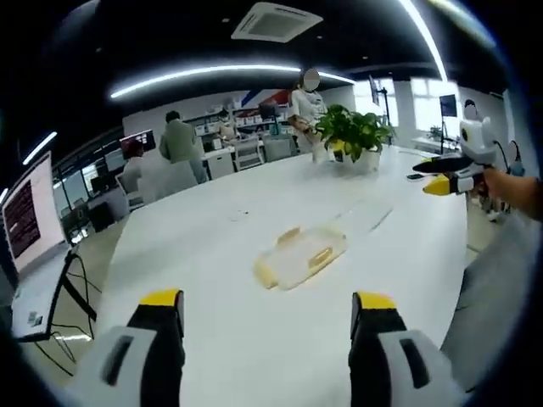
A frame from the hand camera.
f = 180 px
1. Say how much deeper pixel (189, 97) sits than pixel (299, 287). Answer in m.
Around 4.26 m deeper.
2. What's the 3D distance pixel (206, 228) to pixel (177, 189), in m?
0.90 m
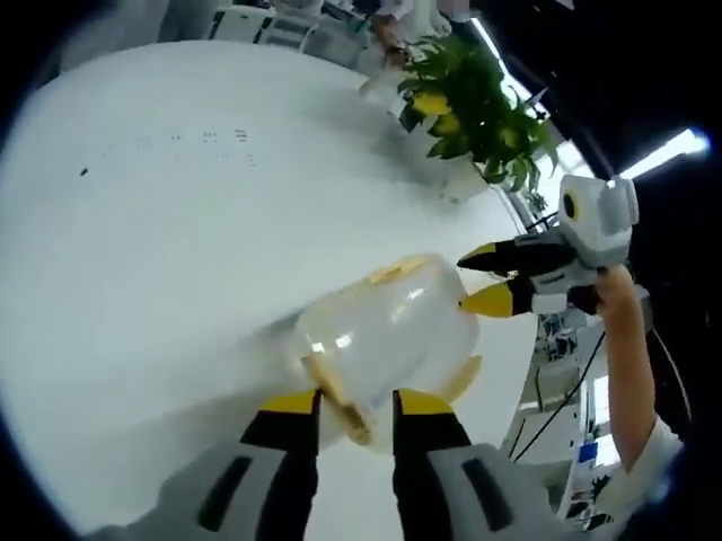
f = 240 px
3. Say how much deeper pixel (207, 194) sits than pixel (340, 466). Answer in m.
Around 0.03 m deeper.
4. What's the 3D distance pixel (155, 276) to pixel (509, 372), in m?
0.56 m
